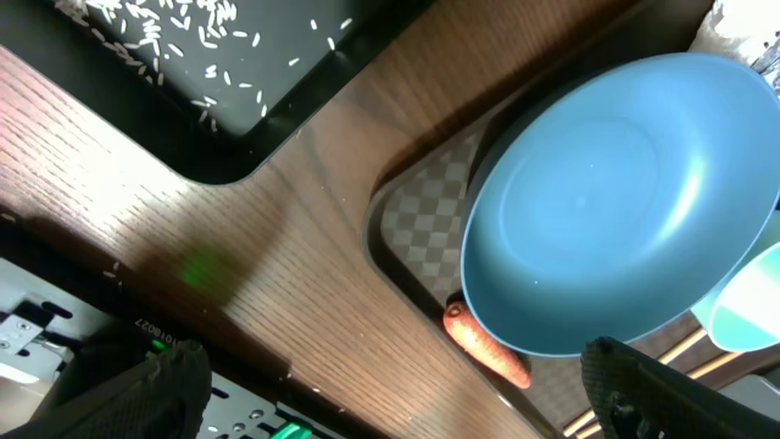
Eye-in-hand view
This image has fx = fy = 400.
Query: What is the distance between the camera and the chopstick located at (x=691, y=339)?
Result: Roughly 37.7 cm.
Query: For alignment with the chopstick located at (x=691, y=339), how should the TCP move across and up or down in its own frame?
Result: Right: 28.8 cm, down: 19.7 cm.
